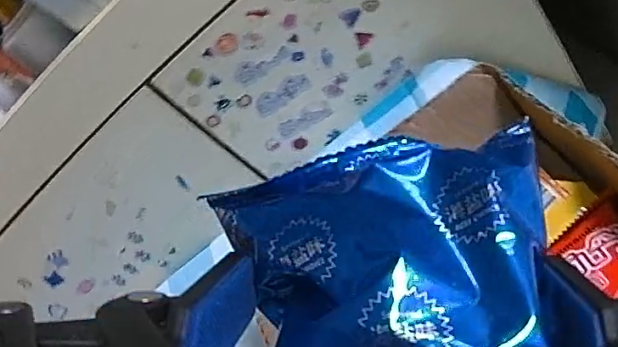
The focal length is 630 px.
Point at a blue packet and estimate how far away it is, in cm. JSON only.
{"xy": [394, 256], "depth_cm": 12.4}
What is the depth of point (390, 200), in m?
0.130
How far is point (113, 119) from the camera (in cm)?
42.7
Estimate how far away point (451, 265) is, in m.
0.122
